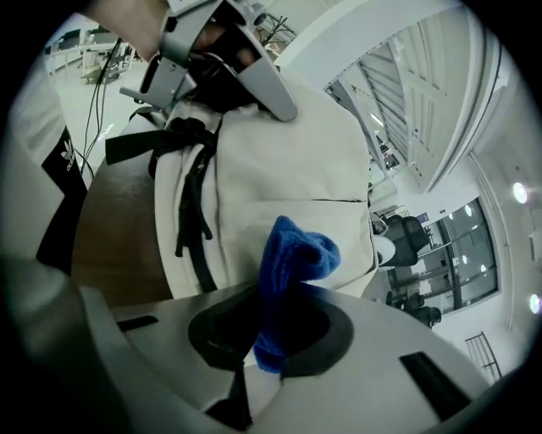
Prompt: Would you say the blue cloth @ (287, 271) sits under 5 cm away from the camera?
Response: No.

Prompt: Tell me if pixel (351, 275) is beyond 32 cm from the camera.
Response: No.

Prompt: How much farther away does pixel (361, 254) sit than pixel (284, 107)?
Response: Around 8.7 cm.

Prompt: Roughly how far is pixel (284, 107) from the blue cloth @ (287, 271) in the actual scene?
Response: Around 15.0 cm.

Prompt: Which is nearer to us in this shot, pixel (336, 113) or pixel (365, 258)?
Response: Pixel (336, 113).

Prompt: From the viewpoint of this shot, is pixel (313, 148) under 22 cm away?
Response: Yes.

Prompt: I want to know how far pixel (334, 156) is from the camera.
Response: Around 16.4 cm.

Prompt: Give an estimate of the distance between pixel (313, 148) and pixel (361, 254).
Response: Around 18.5 cm.

